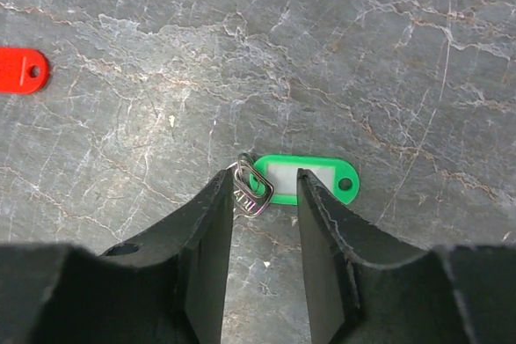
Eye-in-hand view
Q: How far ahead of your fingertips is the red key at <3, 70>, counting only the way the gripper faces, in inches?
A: 2 inches
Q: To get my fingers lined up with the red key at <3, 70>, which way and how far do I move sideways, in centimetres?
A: 13 centimetres to the left
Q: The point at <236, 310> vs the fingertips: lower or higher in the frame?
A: lower
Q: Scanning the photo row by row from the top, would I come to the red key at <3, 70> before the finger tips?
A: yes
